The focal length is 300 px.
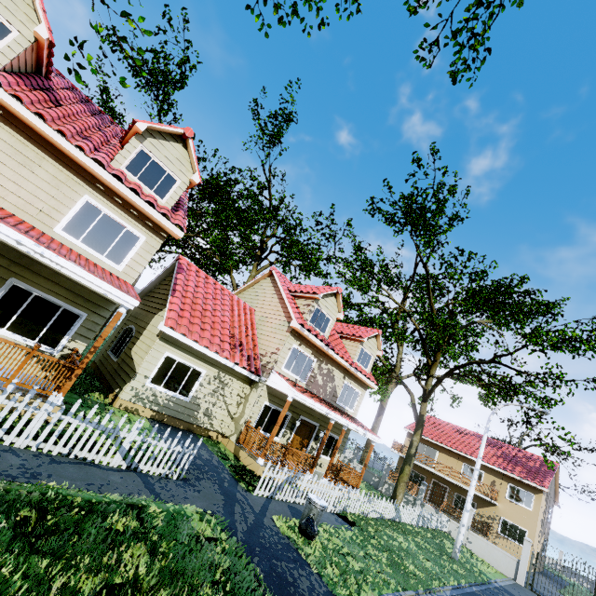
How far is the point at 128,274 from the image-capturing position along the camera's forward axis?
9789 millimetres

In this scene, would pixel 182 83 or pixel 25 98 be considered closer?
pixel 25 98

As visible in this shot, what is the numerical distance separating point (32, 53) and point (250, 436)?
1503 cm

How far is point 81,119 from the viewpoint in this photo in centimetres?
962

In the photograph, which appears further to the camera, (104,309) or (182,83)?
(182,83)

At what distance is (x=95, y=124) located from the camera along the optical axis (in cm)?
1039

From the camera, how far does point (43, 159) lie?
8203 mm

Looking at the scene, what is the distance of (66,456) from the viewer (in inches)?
248

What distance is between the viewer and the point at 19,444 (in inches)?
225

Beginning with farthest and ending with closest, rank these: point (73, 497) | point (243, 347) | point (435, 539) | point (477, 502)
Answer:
point (477, 502) → point (435, 539) → point (243, 347) → point (73, 497)

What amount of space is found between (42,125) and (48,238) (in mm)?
2935

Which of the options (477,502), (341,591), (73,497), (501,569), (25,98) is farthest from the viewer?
(477,502)

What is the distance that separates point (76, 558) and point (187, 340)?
809 centimetres

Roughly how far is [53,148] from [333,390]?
51.7ft

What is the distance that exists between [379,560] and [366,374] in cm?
976

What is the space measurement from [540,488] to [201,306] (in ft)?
109

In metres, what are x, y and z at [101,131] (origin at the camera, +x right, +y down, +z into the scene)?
(-6.78, -5.73, 10.27)

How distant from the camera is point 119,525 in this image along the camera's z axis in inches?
196

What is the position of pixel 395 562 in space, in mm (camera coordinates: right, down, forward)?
(3322, 9043, 10172)

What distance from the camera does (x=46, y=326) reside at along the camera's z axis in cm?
855

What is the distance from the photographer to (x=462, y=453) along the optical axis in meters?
31.4

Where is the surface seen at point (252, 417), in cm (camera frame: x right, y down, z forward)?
(-205, 544, 1355)

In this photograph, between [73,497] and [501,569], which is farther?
[501,569]
